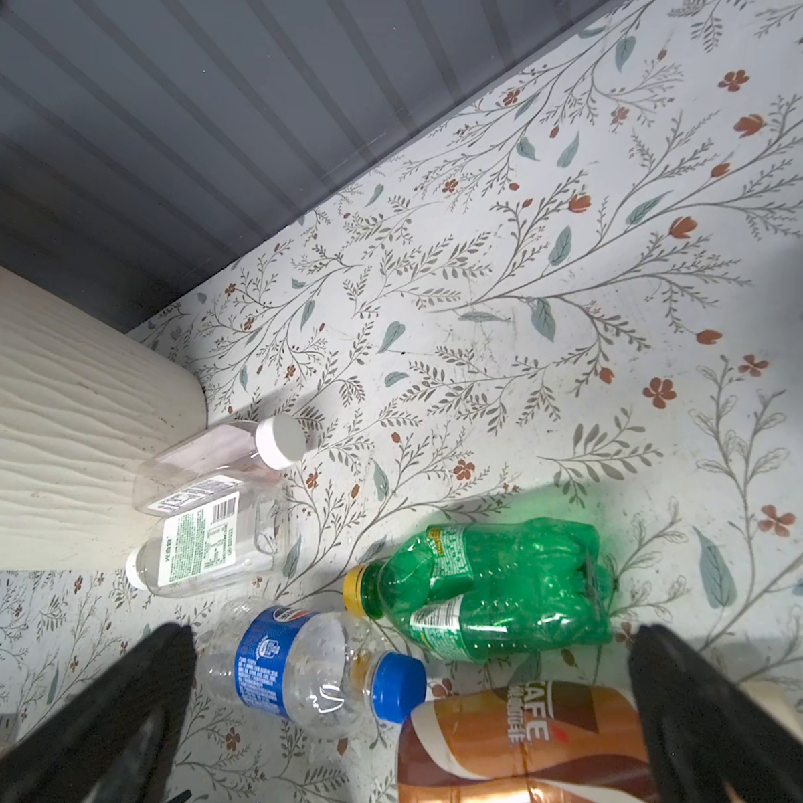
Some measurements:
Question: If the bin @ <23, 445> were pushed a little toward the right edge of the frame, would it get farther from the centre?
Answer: no

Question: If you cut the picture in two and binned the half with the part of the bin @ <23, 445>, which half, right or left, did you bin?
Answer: left

